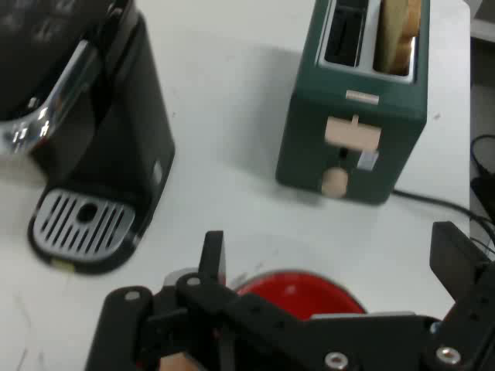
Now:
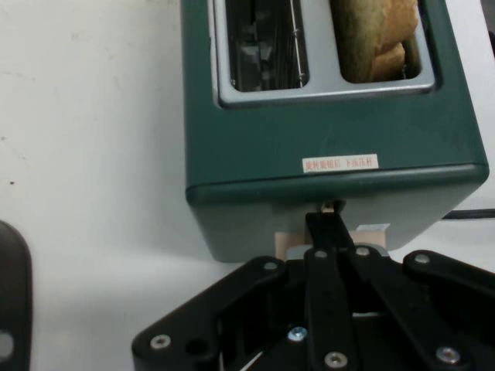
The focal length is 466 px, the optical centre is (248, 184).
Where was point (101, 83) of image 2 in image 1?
[235, 82]
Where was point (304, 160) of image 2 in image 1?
[347, 90]
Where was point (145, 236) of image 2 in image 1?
[238, 160]
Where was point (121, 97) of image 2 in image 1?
[245, 91]
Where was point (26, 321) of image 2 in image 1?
[164, 176]
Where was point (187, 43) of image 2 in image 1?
[308, 41]
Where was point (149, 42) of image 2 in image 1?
[268, 70]
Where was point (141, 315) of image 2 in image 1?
[225, 196]
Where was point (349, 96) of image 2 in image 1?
[374, 75]
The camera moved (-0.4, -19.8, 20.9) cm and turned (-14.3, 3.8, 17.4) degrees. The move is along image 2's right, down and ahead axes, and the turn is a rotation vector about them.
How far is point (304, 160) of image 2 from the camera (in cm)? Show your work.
Same point in image 1: (347, 90)
Lens distortion: small
With the camera's turn undone = (347, 90) rotated by (14.3, -3.8, -17.4) degrees = (269, -61)
Disparity in y = -61 - 160 = -221 px
Pixels from centre = -61 - 184 = -245 px
Depth = (focal length * move down - pixels from centre * move ahead) / disparity = (466 * (-19.8) - (-245) * 20.9) / (-221) = (-9226.8 - (-5120.5)) / (-221) = -4106.3 / (-221) = 18.6 cm
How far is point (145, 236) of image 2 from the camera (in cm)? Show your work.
Same point in image 1: (238, 160)
Lens distortion: small
With the camera's turn undone = (238, 160) rotated by (14.3, -3.8, -17.4) degrees = (181, 50)
Disparity in y = 50 - 236 = -186 px
Pixels from centre = 50 - 184 = -134 px
Depth = (focal length * move down - pixels from centre * move ahead) / disparity = (466 * (-19.8) - (-134) * 20.9) / (-186) = (-9226.8 - (-2800.6)) / (-186) = -6426.2 / (-186) = 34.5 cm
